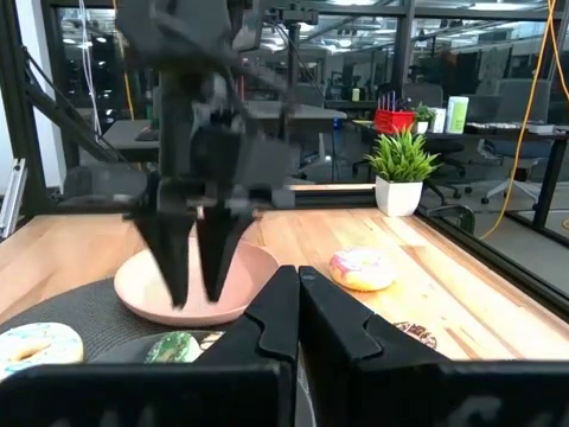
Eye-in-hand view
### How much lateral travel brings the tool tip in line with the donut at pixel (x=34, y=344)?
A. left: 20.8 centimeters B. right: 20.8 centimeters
A. left: 20.8 centimeters

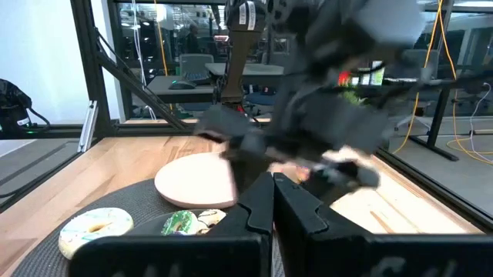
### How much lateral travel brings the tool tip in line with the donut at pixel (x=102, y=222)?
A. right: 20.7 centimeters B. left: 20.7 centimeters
B. left: 20.7 centimeters

